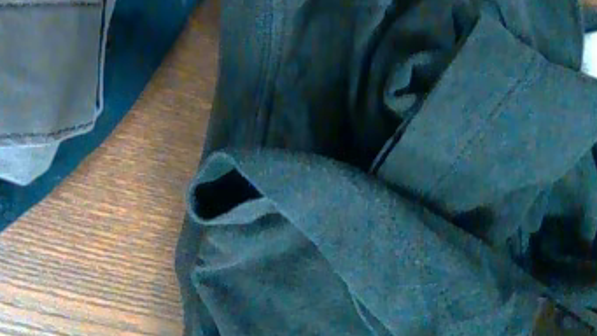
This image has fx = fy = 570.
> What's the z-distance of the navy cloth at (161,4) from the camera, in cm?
21.1
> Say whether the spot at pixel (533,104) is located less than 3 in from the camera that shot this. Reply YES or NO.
NO.
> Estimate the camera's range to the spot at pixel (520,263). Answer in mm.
220
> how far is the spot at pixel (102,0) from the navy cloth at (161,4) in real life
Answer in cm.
5.8
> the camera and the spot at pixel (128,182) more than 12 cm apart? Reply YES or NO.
YES.
